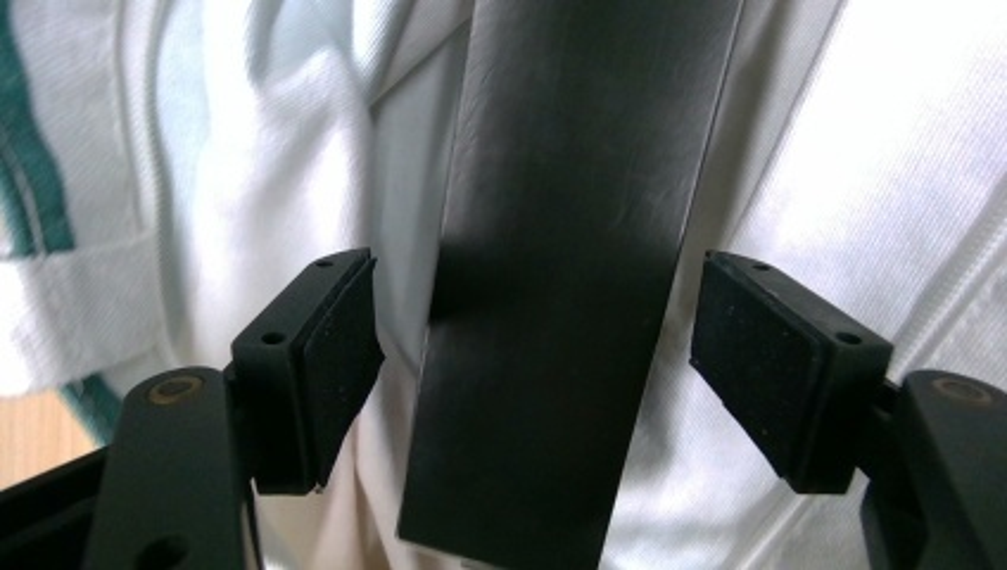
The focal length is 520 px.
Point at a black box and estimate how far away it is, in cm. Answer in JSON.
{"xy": [571, 179], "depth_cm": 10.2}
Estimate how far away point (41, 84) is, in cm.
9.2
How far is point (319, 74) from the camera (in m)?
0.122
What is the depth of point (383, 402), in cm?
15.7
